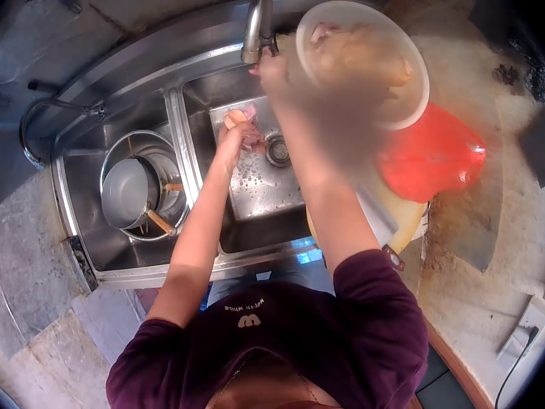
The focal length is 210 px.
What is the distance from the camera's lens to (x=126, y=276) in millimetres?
513

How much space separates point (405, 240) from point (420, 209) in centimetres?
9.5

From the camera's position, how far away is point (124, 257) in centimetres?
68.8

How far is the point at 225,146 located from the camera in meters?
0.382

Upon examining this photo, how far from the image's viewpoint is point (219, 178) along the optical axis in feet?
1.249

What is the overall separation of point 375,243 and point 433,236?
0.434 metres

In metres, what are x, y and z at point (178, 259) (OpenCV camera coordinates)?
(-0.158, 0.093, 0.319)

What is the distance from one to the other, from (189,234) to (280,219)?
478 mm

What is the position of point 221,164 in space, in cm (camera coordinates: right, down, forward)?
(-9.6, -7.6, 38.4)

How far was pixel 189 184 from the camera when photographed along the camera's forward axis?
18.39 inches

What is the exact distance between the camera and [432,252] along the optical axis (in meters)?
0.497

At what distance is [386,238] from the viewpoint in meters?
0.478

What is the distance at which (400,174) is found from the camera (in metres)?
0.405

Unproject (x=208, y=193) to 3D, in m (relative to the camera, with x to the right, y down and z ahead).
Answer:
(-0.116, -0.020, 0.369)

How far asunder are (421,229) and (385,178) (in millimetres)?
239

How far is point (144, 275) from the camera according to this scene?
0.517m
